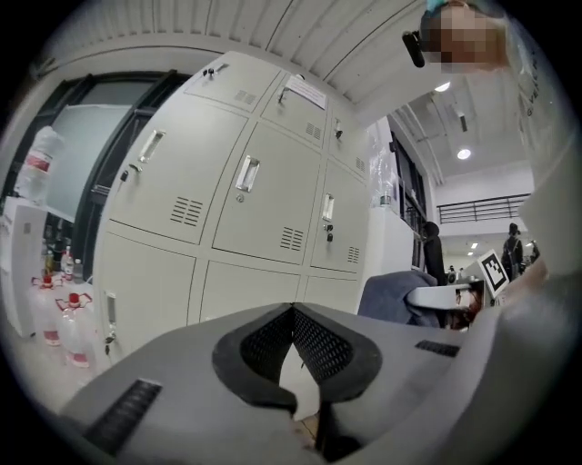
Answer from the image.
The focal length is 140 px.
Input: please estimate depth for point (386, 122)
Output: 209.3 cm
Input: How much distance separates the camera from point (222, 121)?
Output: 32.9 cm
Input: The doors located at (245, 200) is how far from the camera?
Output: 35.5 cm
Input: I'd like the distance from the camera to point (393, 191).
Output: 85.7 cm
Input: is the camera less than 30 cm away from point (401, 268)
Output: nope
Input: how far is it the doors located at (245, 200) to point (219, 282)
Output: 22.6 cm
